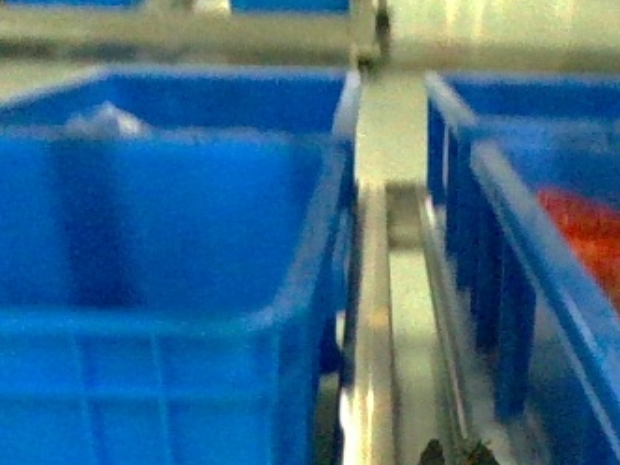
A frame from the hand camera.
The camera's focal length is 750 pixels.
The estimated distance from the surface at (x=288, y=366) to the box at (x=56, y=366) is eight centimetres.
The surface at (x=572, y=266) and the surface at (x=301, y=335) sit about twelve centimetres from each other.
From the lens, the surface at (x=572, y=266) is about thirty-one centimetres away.
From where the picture was taken, the surface at (x=288, y=366) is about twenty-eight centimetres away.
Looking at the surface at (x=482, y=333) and the surface at (x=88, y=357), what sits nearer the lens is the surface at (x=88, y=357).
Between the surface at (x=266, y=320) and the surface at (x=55, y=96), the one more in the foreground is the surface at (x=266, y=320).
The real-world distance between the surface at (x=482, y=333) and the surface at (x=88, y=357) is approximately thirty-four centimetres.
The depth of the box at (x=56, y=366) is twenty-seven centimetres.
